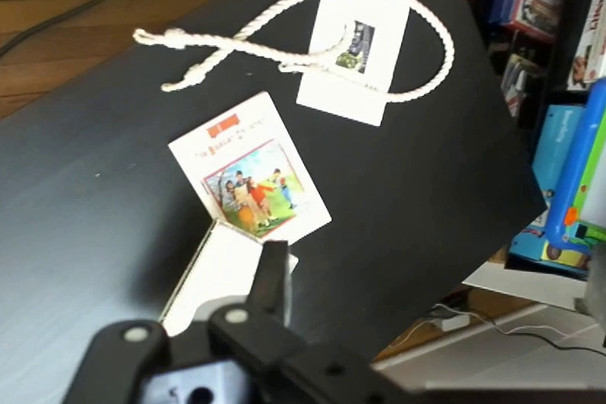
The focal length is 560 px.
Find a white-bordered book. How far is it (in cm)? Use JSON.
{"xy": [236, 155], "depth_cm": 68.9}
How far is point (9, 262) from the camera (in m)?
0.61
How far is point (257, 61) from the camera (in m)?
0.68
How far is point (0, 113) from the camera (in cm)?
97.5
